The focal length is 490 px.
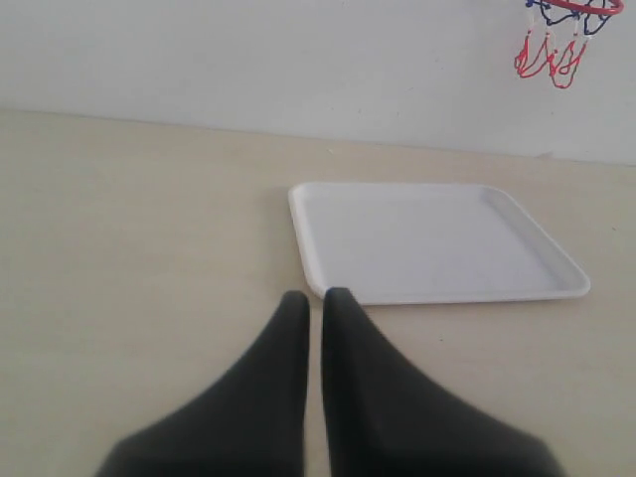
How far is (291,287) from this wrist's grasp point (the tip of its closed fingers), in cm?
29.3

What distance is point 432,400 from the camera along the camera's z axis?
2.72 inches

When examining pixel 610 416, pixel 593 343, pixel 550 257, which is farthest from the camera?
pixel 550 257

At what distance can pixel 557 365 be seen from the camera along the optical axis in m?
0.37

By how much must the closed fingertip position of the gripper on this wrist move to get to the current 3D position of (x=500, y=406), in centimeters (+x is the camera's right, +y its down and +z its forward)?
(12.2, 9.6, 21.3)

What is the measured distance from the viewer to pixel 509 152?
2.283 ft

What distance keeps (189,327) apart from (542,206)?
432 mm

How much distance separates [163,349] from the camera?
34.2 centimetres

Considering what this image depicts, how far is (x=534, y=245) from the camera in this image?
0.50 metres

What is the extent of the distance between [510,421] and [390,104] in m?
0.44

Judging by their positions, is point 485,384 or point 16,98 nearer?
point 485,384

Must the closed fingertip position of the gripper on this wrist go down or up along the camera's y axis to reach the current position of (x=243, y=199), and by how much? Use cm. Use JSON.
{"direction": "up", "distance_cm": 5.0}

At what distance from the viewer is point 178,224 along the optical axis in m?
0.47

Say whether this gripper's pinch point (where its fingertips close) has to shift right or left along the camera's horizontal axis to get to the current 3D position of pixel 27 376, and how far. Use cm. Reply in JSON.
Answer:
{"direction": "left", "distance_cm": 18.4}

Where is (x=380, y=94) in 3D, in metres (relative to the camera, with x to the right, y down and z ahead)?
(0.084, -0.160, 0.644)

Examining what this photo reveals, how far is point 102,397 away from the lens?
30.6cm

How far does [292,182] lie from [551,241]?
0.923 feet

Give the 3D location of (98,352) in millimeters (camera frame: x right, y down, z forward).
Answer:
(-147, 92, 334)

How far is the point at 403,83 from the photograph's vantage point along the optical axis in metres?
0.64

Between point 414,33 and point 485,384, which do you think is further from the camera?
point 414,33

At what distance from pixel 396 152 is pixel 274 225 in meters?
0.25

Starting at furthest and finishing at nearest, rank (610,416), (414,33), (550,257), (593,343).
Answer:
(414,33) → (550,257) → (593,343) → (610,416)

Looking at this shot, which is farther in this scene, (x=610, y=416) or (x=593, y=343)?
(x=593, y=343)

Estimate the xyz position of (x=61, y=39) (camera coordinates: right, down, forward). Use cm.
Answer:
(-30.7, -21.4, 59.6)

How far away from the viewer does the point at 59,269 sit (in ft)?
1.31

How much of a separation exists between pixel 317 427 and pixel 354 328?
240 mm

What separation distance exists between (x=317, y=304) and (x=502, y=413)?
0.15 m
